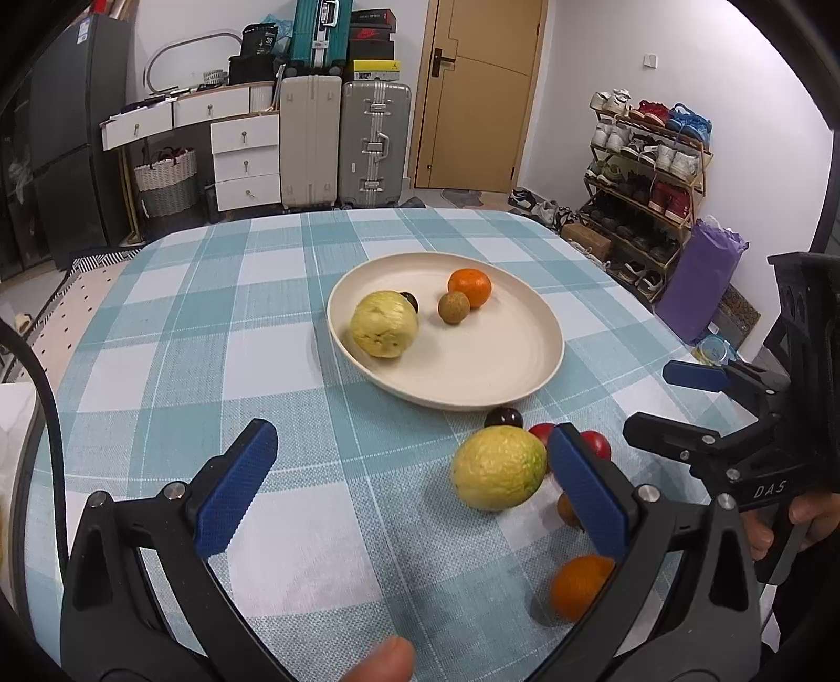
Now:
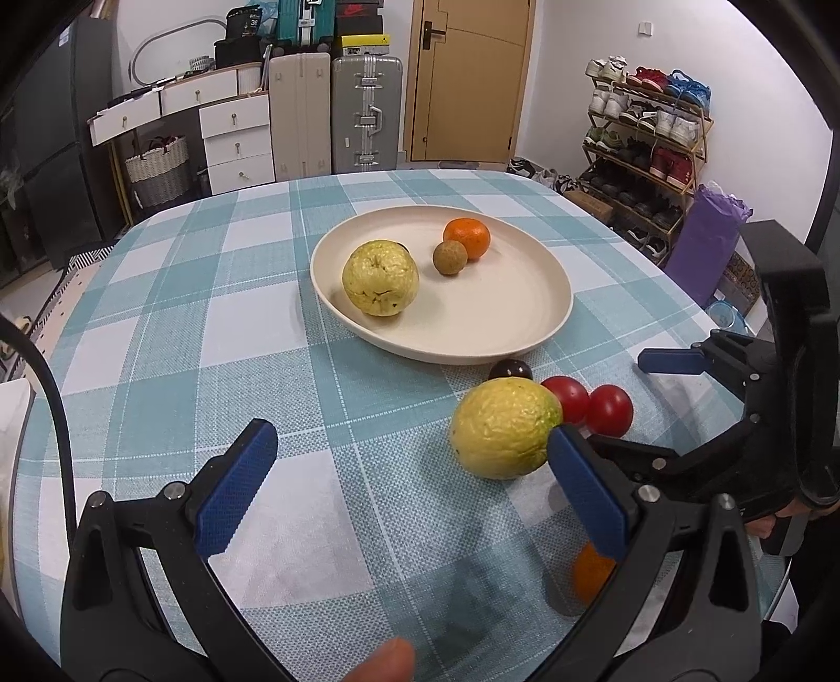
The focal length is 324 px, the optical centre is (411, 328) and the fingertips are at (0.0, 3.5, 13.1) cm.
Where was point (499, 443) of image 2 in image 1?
[491, 482]
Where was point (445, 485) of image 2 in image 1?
[445, 513]
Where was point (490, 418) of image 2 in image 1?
[485, 461]
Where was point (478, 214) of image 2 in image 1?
[481, 263]
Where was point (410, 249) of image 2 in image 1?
[417, 297]
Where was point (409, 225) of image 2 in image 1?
[417, 271]
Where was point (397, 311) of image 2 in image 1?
[398, 352]
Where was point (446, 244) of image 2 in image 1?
[451, 296]
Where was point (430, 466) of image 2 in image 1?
[432, 497]
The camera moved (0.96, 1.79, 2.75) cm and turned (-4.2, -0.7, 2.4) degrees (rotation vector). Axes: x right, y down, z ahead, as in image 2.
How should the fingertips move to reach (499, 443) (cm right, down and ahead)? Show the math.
Same point in image 1: (491, 482)
Lens distortion: too large to triangulate
Estimated depth ≈ 13.3 cm
Right of the camera ≈ 3.9 cm
Down from the camera ≈ 5.1 cm
From the fingertips = (right, down, depth) - fingertips = (3.9, 5.1, 13.3) - (0.0, 3.5, 13.1) = (3.9, 1.6, 0.2) cm
Is that point where the fingertips would close? maybe
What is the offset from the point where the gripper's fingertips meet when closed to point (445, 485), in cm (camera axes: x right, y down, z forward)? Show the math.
Same point in image 1: (445, 513)
Lens distortion: too large to triangulate
Estimated depth ≈ 15.8 cm
Right of the camera ≈ 1.9 cm
Down from the camera ≈ 8.4 cm
From the fingertips = (right, down, depth) - fingertips = (1.9, 8.4, 15.8) - (0.0, 3.5, 13.1) = (1.9, 4.9, 2.7) cm
Is that point where the fingertips would close? no
